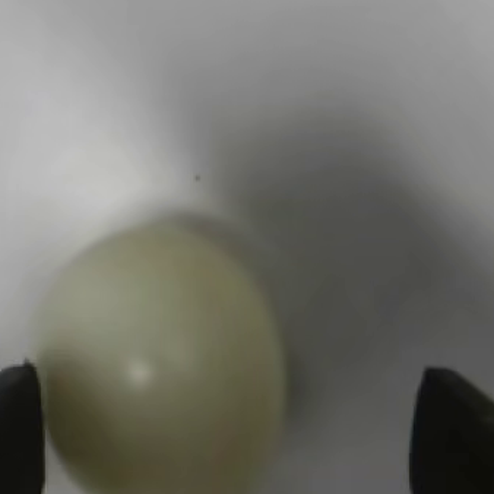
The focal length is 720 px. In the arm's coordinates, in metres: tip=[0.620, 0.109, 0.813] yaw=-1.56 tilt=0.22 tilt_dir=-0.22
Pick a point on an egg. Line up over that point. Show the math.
Egg: at (161, 380)
Spot straight below the gripper: (222, 403)
Gap right in the picture: about -0.011 m
Gap up in the picture: about 0.005 m
Picture right, in the arm's axes = (cos(yaw), sin(yaw)) = (cos(-1.56), sin(-1.56)) = (0.011, -1.000)
Picture up, in the arm's axes = (-sin(yaw), cos(yaw)) = (1.000, 0.011)
Move = gap right * picture right + gap up * picture up = -0.011 * (0.011, -1.000) + 0.005 * (1.000, 0.011) = (0.005, 0.011) m
New position = tip + move = (0.620, 0.109) + (0.005, 0.011) = (0.625, 0.120) m
Distance to move = sqrt(0.005^2 + 0.011^2) = 0.012 m
Lined up before the move (within 0.02 m)? 0.012 < 0.02, so yes
